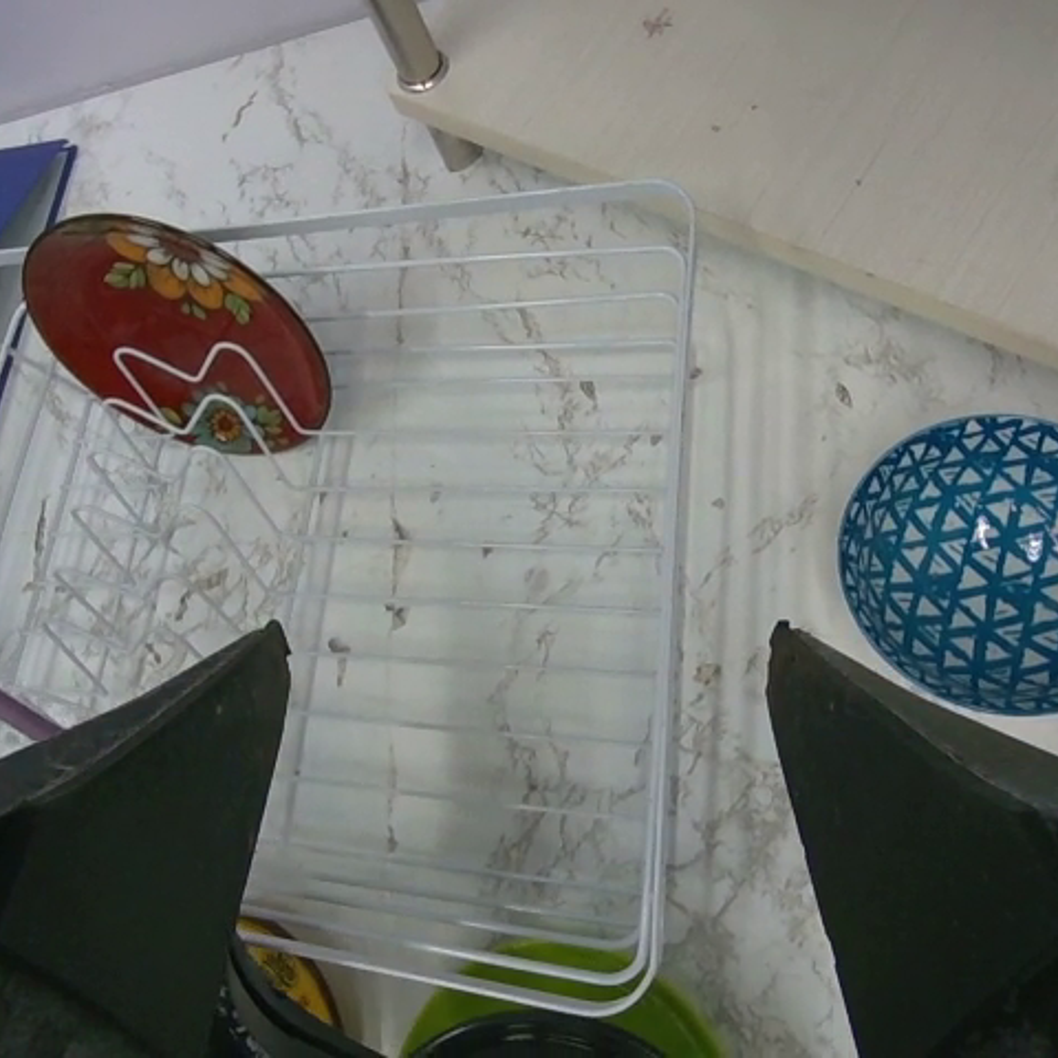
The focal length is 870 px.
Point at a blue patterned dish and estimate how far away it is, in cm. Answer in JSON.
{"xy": [1010, 563], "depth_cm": 36.2}
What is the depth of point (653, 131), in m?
0.419
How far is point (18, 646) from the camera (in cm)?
49.9
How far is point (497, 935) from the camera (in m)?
0.386
